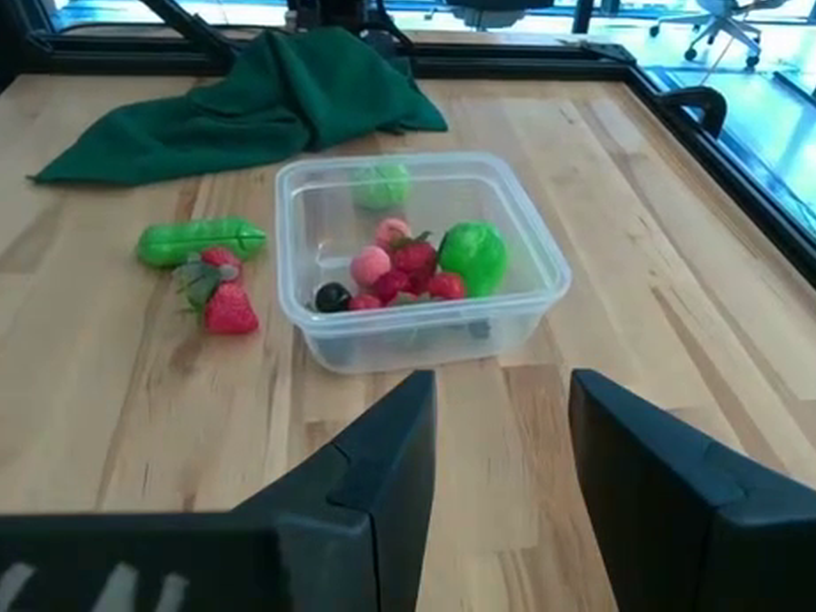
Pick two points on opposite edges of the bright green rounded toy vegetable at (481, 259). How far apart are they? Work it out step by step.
Actual span ≈ 4.6 cm
Edges: (439, 259), (507, 259)
Span in pixels = 507 − 439 = 68 px
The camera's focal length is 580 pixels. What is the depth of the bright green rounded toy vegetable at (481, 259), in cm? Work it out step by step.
Distance from the camera = focal length × actual span / span in pixels = 580 × 4.6 / 68 = 39.2 cm
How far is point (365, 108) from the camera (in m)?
0.582
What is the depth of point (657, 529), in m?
0.070
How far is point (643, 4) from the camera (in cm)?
359.1
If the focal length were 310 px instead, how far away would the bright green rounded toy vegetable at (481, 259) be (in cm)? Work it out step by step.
Distance from the camera = focal length × actual span / span in pixels = 310 × 4.6 / 68 = 21.0 cm
